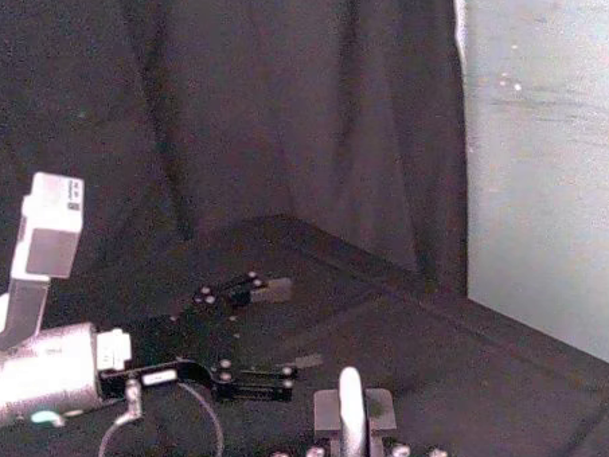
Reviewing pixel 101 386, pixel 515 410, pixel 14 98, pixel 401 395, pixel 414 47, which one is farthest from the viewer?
pixel 414 47

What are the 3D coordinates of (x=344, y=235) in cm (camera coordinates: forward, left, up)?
(96.7, -7.4, -1.3)

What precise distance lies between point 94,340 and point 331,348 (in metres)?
0.259

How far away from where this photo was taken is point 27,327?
12.37 inches

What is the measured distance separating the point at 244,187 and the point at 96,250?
0.248 meters

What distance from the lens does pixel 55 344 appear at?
347 millimetres

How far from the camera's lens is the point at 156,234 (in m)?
0.833

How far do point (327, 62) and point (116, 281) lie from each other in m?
0.460

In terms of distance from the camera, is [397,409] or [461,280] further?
[461,280]

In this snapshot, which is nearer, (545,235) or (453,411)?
(453,411)

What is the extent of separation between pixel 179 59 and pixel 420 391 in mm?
557

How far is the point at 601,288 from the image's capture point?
79.0 centimetres

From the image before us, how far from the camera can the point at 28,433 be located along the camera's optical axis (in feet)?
1.616

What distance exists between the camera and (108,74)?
28.08 inches

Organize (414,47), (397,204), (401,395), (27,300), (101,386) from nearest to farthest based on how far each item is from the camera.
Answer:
(27,300), (101,386), (401,395), (414,47), (397,204)

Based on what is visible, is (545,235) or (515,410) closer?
(515,410)

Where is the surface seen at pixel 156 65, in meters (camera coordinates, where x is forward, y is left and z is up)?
(0.746, 0.209, 0.232)

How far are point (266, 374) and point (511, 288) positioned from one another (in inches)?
27.08

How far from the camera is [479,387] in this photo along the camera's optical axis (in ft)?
1.554

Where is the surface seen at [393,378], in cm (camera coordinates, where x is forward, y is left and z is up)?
(50.2, -8.4, -14.1)

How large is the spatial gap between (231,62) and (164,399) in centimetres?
49.8

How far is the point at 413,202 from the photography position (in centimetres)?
94.2

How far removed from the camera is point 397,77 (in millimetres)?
852
